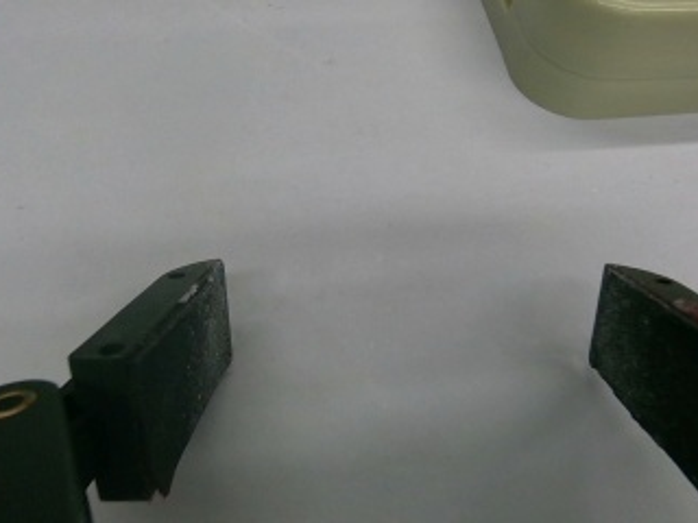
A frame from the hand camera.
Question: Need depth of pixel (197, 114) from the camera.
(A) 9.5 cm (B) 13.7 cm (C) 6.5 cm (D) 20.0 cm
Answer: B

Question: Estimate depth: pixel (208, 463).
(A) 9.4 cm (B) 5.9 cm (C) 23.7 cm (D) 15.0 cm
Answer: A

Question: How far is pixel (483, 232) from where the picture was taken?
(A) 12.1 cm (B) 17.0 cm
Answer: A

